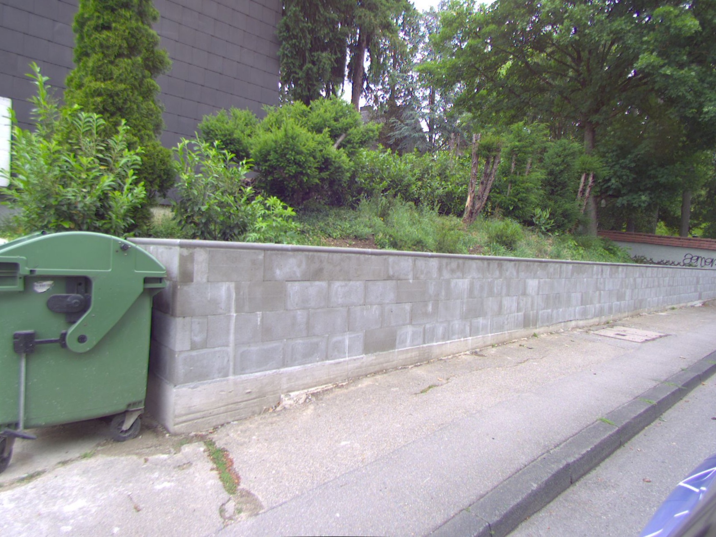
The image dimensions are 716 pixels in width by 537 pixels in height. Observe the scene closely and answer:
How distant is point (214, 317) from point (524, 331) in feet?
16.9

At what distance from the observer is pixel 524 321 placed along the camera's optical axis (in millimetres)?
7010

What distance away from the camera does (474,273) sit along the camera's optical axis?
597 centimetres

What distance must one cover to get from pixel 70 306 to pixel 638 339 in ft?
26.2

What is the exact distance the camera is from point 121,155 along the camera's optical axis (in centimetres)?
440

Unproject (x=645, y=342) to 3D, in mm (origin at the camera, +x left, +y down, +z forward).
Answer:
(-4550, 1126, 7290)

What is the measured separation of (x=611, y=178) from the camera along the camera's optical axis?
58.9 feet

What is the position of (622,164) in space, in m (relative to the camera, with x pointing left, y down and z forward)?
(-10.16, -3.84, 17.58)

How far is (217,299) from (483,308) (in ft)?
12.8

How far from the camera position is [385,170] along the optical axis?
1017 cm

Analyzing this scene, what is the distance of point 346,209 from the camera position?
8.50 meters

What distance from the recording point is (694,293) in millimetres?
14597

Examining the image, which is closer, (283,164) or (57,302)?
(57,302)

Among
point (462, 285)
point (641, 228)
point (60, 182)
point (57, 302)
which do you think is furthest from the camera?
point (641, 228)

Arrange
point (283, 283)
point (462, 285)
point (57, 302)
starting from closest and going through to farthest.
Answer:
point (57, 302) → point (283, 283) → point (462, 285)

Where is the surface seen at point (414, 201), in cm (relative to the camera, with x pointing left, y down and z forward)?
(-124, -143, 982)

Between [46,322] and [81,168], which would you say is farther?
[81,168]

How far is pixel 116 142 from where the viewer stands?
4.45 meters

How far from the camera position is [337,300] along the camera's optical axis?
433 cm

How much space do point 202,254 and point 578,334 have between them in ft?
21.4

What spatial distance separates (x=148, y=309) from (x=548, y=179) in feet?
42.9

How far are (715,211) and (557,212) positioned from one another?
1366 centimetres

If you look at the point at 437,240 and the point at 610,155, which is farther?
the point at 610,155
